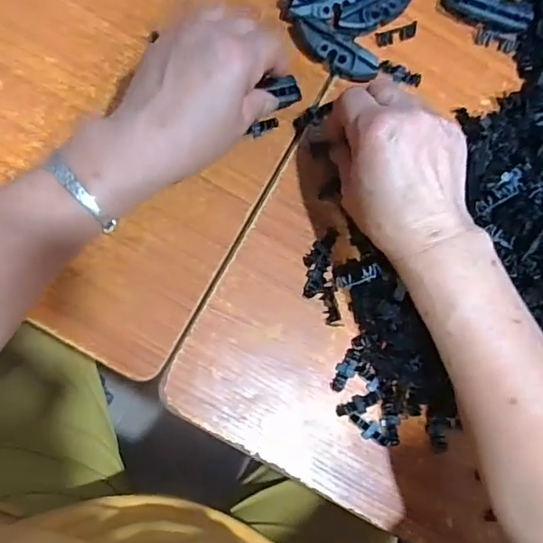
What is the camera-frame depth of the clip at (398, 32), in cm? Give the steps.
Edge pixels: (375, 42), (417, 28)
Real size parallel to the image plane ≈ 3.5 cm
Apparent size = √((417 − 375)² + (42 − 28)²) = 44 px
Focal length ≈ 530 px
Distance from the camera = focal length × real size / apparent size = 530 × 3.5 / 44 = 42.2 cm
